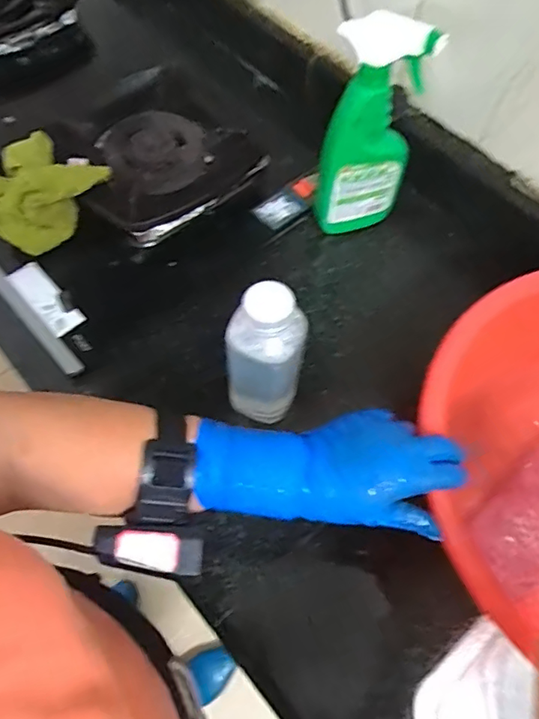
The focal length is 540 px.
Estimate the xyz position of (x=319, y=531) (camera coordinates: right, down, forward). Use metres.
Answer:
(0.048, 0.166, 0.521)

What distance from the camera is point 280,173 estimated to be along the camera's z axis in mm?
726

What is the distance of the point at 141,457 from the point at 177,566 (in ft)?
0.236

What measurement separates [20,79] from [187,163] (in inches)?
13.86

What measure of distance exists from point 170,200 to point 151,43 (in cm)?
36.7

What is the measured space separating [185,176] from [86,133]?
14.8cm

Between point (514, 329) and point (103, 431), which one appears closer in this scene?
point (103, 431)

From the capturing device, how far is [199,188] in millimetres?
673

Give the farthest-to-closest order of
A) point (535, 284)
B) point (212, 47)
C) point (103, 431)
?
1. point (212, 47)
2. point (535, 284)
3. point (103, 431)

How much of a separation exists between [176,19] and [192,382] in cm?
60.5

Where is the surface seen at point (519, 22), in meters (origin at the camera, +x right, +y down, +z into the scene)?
(0.241, -0.324, 0.522)

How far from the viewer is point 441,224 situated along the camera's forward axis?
667 mm

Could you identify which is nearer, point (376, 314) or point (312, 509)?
point (312, 509)

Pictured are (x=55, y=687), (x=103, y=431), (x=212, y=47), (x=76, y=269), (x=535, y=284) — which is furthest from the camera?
(x=212, y=47)

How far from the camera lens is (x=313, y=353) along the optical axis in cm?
61.0

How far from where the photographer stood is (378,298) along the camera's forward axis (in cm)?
65.0

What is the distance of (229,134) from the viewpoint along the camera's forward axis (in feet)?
2.193

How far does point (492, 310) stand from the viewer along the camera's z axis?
489 mm

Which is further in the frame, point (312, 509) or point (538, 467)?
point (538, 467)

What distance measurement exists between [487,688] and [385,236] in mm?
495

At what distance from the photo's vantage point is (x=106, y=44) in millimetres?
848

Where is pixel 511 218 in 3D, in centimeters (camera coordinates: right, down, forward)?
(27.7, -16.2, 62.0)

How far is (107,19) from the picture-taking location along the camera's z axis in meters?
0.802
